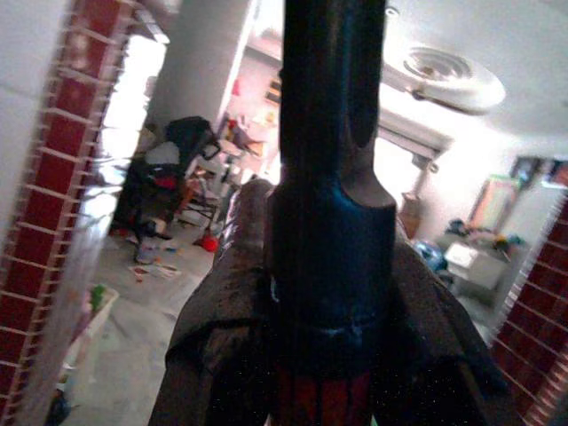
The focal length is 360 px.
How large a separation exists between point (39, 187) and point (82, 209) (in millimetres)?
51

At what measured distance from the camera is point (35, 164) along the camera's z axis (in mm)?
413

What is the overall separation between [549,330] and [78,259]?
860 mm

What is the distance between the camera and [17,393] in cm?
49.0

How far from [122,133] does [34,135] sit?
107mm

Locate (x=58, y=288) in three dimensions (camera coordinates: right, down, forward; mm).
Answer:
(-302, 102, 476)

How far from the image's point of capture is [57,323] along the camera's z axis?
1.707 ft

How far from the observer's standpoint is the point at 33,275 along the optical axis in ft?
1.477

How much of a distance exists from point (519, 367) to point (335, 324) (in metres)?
0.892

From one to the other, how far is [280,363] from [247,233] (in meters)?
0.027

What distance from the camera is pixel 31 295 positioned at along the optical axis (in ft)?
1.500

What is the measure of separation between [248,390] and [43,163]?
455mm

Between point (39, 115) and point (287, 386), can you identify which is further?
point (39, 115)

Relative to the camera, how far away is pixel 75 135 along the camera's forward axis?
40.6 cm

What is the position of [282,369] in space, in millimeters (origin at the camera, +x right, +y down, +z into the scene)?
(-1, 27, 63)

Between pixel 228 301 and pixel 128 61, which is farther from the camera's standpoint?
pixel 128 61

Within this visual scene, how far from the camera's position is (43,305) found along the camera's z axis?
18.36 inches

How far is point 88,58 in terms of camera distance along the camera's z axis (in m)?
0.385

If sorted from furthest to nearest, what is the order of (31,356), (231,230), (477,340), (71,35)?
(31,356) → (71,35) → (231,230) → (477,340)

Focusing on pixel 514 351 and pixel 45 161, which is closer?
pixel 45 161

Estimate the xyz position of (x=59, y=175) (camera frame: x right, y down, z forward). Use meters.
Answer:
(-0.263, -0.042, 0.418)

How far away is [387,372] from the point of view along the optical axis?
0.201 feet

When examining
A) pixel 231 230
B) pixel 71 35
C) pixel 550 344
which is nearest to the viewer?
pixel 231 230
